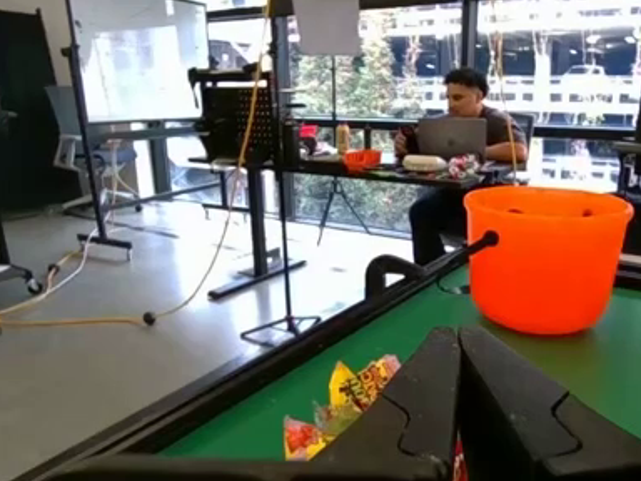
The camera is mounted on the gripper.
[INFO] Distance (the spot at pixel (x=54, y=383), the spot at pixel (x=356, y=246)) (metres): 2.03
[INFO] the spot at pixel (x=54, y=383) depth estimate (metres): 2.15
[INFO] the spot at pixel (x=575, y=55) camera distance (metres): 2.98
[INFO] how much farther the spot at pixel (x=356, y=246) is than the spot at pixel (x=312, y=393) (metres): 3.22
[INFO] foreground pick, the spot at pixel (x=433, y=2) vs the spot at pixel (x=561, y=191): spot at pixel (x=561, y=191)
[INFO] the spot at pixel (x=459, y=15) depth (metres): 3.26
